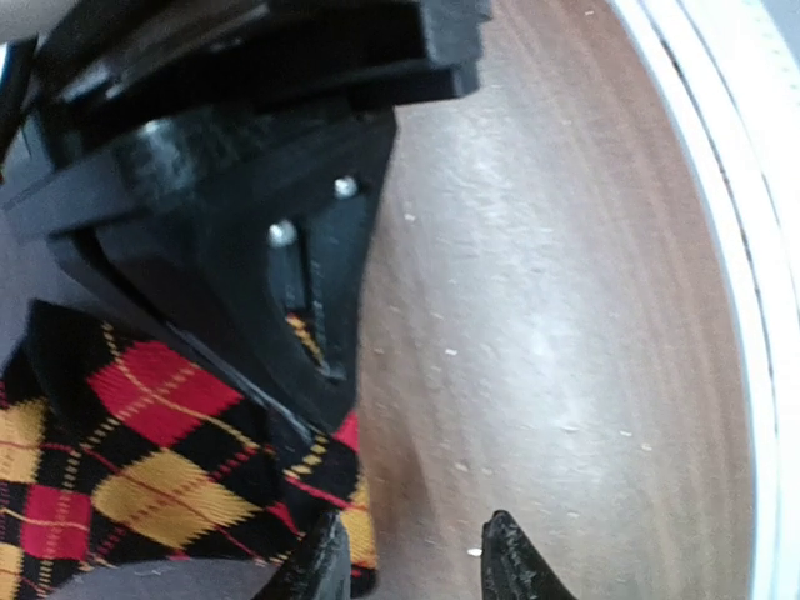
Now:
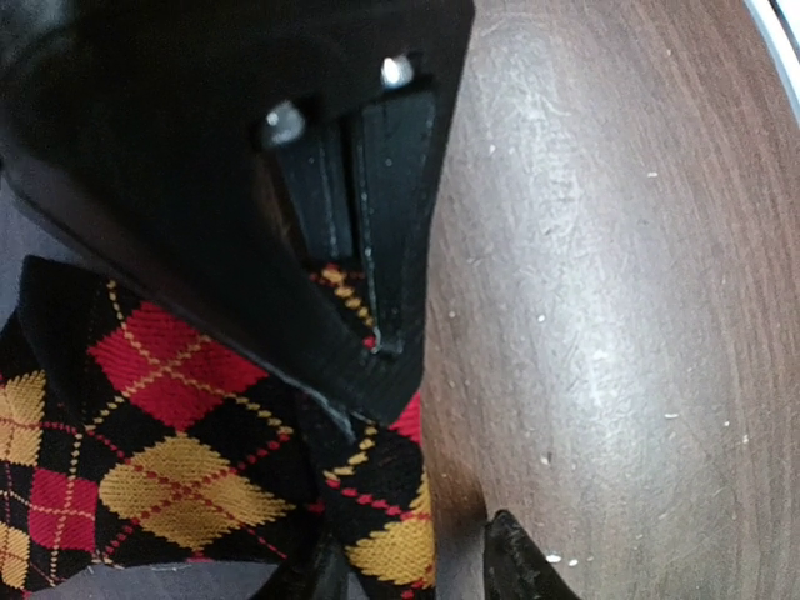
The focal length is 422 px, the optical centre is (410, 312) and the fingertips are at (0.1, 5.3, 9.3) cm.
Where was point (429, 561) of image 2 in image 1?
[372, 547]
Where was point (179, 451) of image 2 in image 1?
[163, 464]
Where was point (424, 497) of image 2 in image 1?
[365, 494]
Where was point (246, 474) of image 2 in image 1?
[221, 482]
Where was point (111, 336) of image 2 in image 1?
[107, 369]
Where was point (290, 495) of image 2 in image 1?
[257, 499]
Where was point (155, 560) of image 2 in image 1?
[143, 558]
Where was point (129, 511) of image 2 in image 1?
[120, 516]
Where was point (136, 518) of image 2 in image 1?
[127, 521]
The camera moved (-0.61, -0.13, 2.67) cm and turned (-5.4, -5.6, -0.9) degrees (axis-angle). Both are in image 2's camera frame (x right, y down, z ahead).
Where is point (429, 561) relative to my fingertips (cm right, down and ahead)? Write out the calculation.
Match in image 1: (372, 547)
Lens distortion: large, but it mostly cancels out here
Without the rotation = (372, 547) rotated by (5.4, 5.6, 0.9) degrees = (411, 496)
Parallax in y = 496 - 561 = -65 px
Pixels from centre = 496 - 312 = 184 px
Depth = (focal length × move down - pixels from centre × move ahead) / parallax = (422 × (-0.13) - 184 × 2.67) / (-65) = (-54.86 - 491.28) / (-65) = -546.14 / (-65) = 8.4 cm
Right of the camera ≈ 0.4 cm
Down from the camera ≈ 5.6 cm
Offset = (right, down, depth) - fingertips = (0.4, 5.6, 8.4) - (0.1, 5.3, 9.3) = (0.3, 0.3, -0.9) cm
Between the fingers? yes
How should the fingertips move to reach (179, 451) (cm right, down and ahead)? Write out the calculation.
Match in image 1: (163, 464)
Lens distortion: too large to triangulate
Depth by eye ≈ 9.3 cm
Right of the camera ≈ -5.9 cm
Down from the camera ≈ 3.6 cm
Offset = (right, down, depth) - fingertips = (-5.9, 3.6, 9.3) - (0.1, 5.3, 9.3) = (-6.0, -1.7, 0.0) cm
Between the fingers? no
